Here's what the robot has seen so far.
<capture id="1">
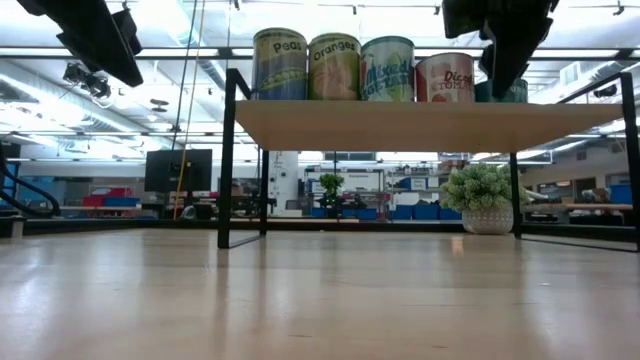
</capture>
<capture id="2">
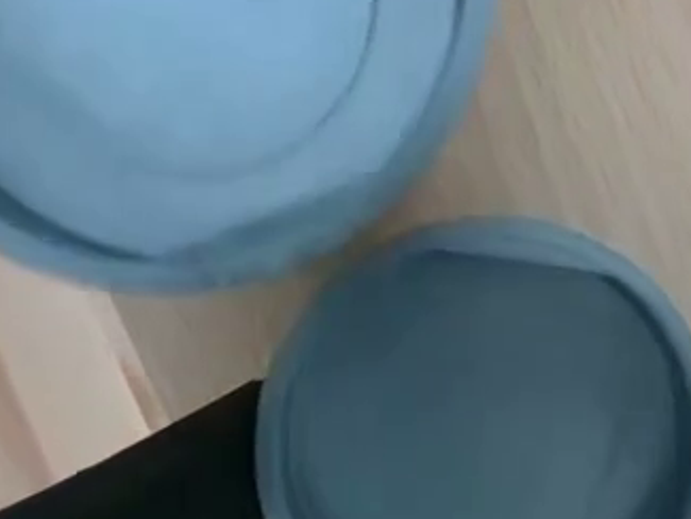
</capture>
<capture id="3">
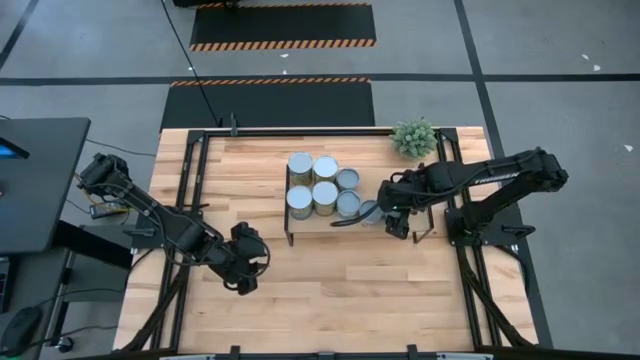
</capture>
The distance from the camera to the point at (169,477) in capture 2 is 7.5 cm.
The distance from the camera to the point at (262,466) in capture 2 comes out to 10.0 cm.
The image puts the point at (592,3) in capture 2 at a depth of 25.5 cm.
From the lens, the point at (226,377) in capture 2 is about 27.3 cm away.
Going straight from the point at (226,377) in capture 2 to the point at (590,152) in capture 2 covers 16.4 cm.
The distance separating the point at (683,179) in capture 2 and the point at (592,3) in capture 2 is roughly 7.6 cm.
